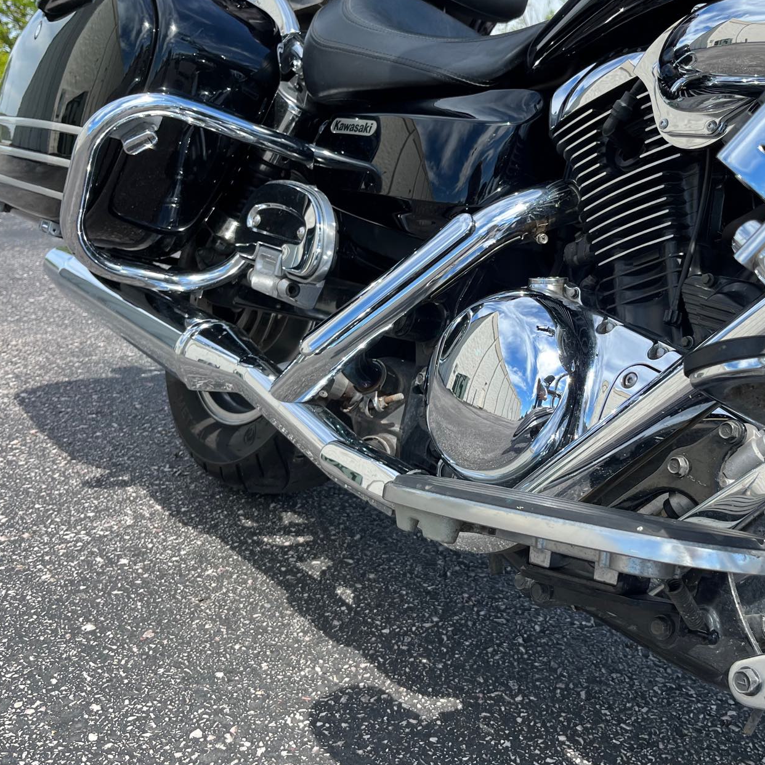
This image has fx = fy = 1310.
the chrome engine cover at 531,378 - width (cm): 27
